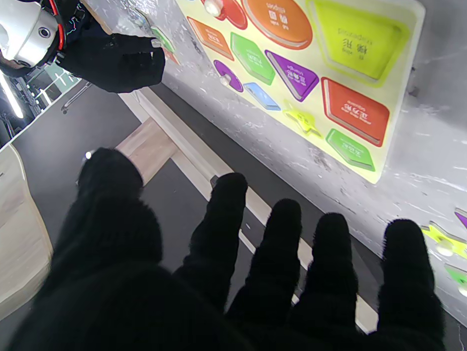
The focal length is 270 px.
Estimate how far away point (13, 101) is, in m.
2.896
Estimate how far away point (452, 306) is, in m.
0.333
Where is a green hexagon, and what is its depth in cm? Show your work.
Location: (246, 51)
Endpoints: (231, 32), (271, 83)
Span in the image = sqrt((271 - 231)^2 + (83 - 32)^2) = 65 px
Real span: about 5.2 cm
Depth = focal length * real span / span in the image = 270 * 5.2 / 65 = 21.6 cm
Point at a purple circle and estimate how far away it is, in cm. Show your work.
Location: (224, 71)
Endpoints: (214, 61), (243, 90)
Span in the image = sqrt((243 - 214)^2 + (90 - 61)^2) = 41 px
Real span: about 4.4 cm
Depth = focal length * real span / span in the image = 270 * 4.4 / 41 = 29.0 cm
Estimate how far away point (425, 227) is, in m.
0.231
